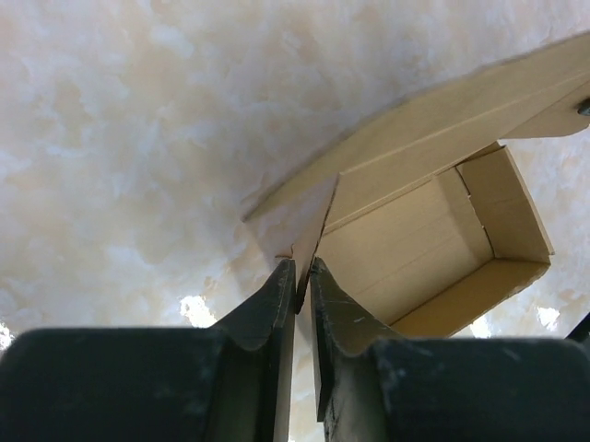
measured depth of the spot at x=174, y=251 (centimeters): 22.6
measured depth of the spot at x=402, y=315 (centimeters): 28.8
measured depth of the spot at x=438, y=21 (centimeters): 30.6
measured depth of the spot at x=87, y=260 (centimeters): 20.6
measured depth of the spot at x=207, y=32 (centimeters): 22.9
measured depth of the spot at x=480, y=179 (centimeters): 29.1
